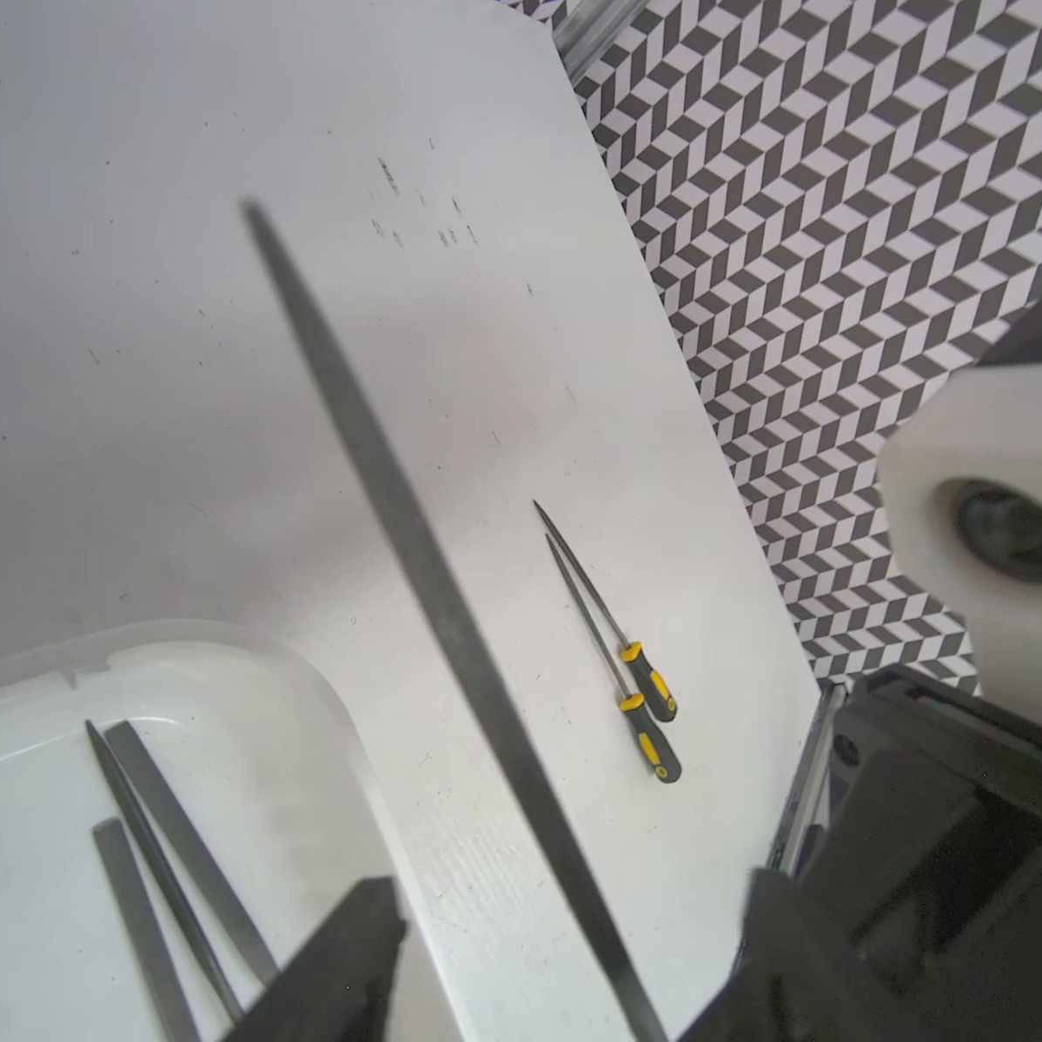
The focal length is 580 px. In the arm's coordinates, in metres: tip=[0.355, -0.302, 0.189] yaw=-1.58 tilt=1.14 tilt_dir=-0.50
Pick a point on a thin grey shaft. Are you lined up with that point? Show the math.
Thin grey shaft: at (109, 833)
Going straight down, the gripper lands at: (171, 861)
Gap right in the picture ≈ -0.021 m
Gap up in the picture ≈ 0.008 m
Picture right, in the arm's axes = (cos(yaw), sin(yaw)) = (cos(-1.58), sin(-1.58)) = (-0.009, -1.000)
Picture up, in the arm's axes = (-sin(yaw), cos(yaw)) = (1.000, -0.009)
Move = gap right × picture right + gap up × picture up = -0.021 × (-0.009, -1.000) + 0.008 × (1.000, -0.009) = (0.008, 0.021) m
New position = tip + move = (0.355, -0.302) + (0.008, 0.021) = (0.363, -0.281) m
Length of the move = √(0.008² + 0.021²) = 0.022 m
Lined up (within 0.02 m)? 0.022 ≥ 0.02, so no
